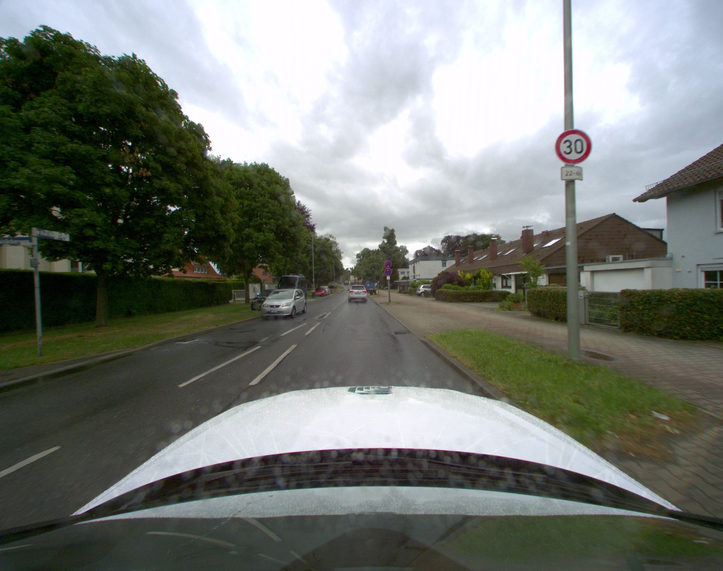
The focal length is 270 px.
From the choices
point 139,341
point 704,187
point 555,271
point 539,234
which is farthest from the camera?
point 539,234

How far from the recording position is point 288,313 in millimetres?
13902

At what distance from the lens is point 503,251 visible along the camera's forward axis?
95.9 feet

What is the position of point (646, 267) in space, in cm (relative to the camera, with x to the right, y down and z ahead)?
(1190, -67, 1151)

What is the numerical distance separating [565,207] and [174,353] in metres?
9.14

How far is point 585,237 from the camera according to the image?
1945 cm

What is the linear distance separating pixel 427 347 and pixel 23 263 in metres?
25.3

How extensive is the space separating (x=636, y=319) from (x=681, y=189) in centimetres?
836

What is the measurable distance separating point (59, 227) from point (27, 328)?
6.76 metres

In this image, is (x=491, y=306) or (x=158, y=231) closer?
(x=158, y=231)

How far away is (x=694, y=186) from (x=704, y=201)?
0.70m

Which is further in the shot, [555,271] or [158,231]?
[555,271]

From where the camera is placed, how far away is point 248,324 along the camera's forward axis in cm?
1160

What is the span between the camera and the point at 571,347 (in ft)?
18.4

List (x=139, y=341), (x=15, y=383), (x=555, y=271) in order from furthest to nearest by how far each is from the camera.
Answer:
1. (x=555, y=271)
2. (x=139, y=341)
3. (x=15, y=383)

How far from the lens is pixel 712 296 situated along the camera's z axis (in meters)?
6.07

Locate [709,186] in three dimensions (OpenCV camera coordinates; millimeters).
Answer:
(12667, -3555, 10003)

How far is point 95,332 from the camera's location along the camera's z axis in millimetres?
9853

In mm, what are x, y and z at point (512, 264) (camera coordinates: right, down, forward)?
(12218, -1615, 22645)

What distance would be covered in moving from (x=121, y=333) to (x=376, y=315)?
9899 millimetres

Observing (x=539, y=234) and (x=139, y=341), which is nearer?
(x=139, y=341)

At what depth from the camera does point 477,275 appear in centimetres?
2606

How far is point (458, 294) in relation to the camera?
21413 mm
